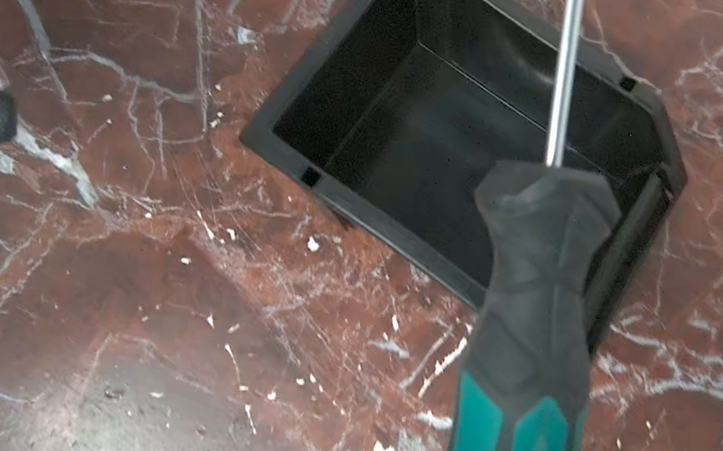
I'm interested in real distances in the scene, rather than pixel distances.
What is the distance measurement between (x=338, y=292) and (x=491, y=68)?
0.458ft

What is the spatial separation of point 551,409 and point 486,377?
0.41 inches

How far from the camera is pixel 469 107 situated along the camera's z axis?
302 mm

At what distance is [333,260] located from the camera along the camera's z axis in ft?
0.981

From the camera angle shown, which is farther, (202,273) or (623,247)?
(202,273)

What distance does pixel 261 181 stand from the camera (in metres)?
0.312

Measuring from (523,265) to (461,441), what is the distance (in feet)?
0.087

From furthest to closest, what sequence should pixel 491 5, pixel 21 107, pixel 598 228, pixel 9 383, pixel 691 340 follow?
1. pixel 21 107
2. pixel 9 383
3. pixel 691 340
4. pixel 491 5
5. pixel 598 228

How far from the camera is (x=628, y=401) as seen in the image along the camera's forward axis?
262mm

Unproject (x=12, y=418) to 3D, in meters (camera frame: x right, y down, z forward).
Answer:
(-0.157, 0.084, 0.308)

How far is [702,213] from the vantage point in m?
0.272

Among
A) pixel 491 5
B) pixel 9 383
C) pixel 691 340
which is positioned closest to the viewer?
pixel 491 5

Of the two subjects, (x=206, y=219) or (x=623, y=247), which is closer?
(x=623, y=247)

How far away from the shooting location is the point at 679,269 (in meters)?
0.269

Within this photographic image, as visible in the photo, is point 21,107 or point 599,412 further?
point 21,107

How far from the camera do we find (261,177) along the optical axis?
0.313 metres

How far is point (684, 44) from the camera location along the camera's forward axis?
290 millimetres

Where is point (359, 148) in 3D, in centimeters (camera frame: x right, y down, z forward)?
(0.1, -4.1, 30.7)

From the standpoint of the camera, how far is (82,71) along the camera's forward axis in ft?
1.107

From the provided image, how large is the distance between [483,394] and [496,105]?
0.806 ft

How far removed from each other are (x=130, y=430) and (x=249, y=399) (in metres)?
0.055

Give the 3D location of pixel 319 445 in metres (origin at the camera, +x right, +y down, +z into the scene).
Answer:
(-0.017, 0.101, 0.284)

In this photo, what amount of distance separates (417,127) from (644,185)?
13.0cm
